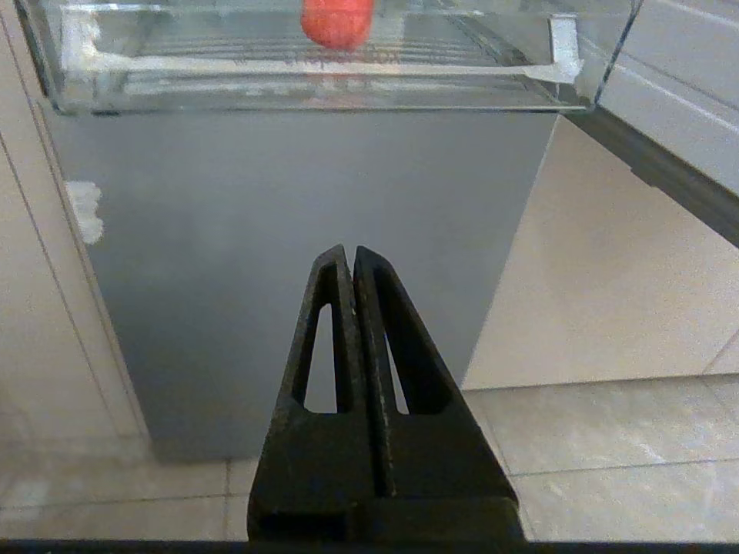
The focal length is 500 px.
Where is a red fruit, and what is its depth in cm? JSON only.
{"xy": [329, 33], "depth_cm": 46.0}
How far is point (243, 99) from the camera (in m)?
0.406
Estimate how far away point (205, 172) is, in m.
0.599
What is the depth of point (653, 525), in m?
0.974
